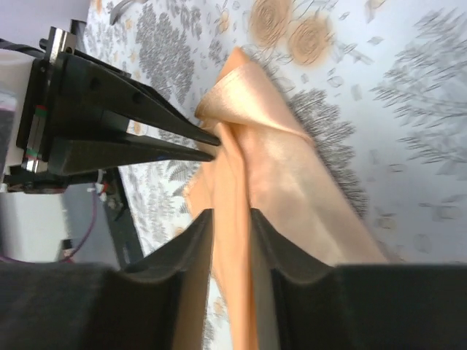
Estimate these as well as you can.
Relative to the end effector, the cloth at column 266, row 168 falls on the right.
